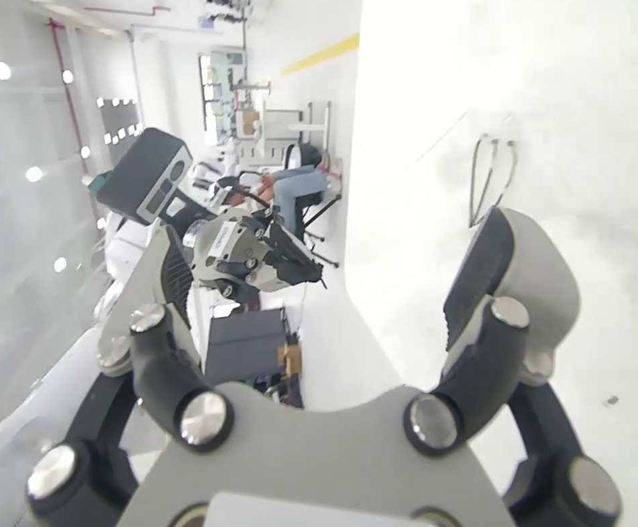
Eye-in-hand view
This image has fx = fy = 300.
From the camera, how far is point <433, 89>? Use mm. Approximately 313 millimeters.
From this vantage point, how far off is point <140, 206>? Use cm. About 20.9 centimeters from the camera.
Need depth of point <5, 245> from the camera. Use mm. 4075 millimeters.
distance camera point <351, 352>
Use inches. It's 114.5 inches away.
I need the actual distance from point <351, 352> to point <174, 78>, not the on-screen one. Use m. approx 6.127 meters
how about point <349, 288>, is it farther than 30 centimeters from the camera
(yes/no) yes
